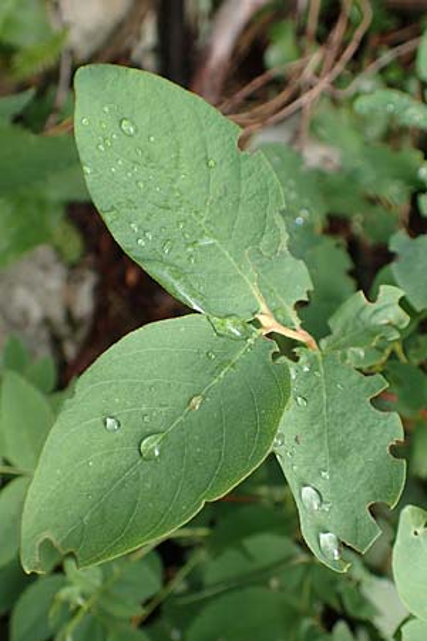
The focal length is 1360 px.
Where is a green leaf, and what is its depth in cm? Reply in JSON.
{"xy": [151, 438], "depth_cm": 23.1}
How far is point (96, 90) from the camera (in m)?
0.245
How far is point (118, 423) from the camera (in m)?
0.233
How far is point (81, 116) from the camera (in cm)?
24.4
